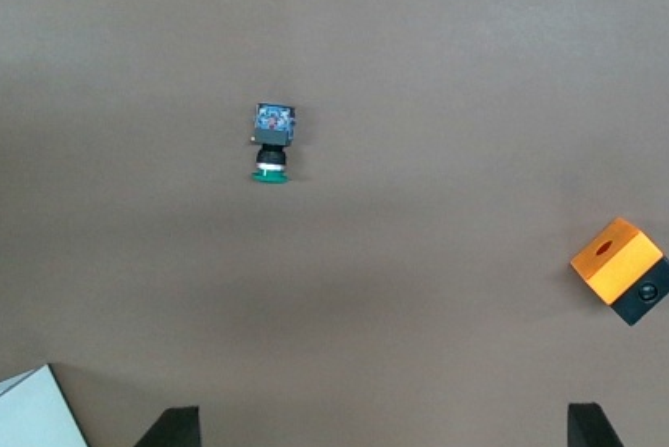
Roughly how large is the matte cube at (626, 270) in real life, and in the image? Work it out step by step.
True span: about 8.8 cm
Endpoints: (597, 237), (655, 302)
Span in pixels = sqrt((655 - 597)^2 + (302 - 237)^2) = 87 px
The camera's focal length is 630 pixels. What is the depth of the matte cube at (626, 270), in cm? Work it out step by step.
Depth = focal length * true span / span in pixels = 630 * 8.8 / 87 = 63.7 cm
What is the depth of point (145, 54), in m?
0.642
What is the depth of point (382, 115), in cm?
64.9
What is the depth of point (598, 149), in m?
0.653
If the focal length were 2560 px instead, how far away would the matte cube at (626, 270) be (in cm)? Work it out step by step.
Depth = focal length * true span / span in pixels = 2560 * 8.8 / 87 = 258.9 cm
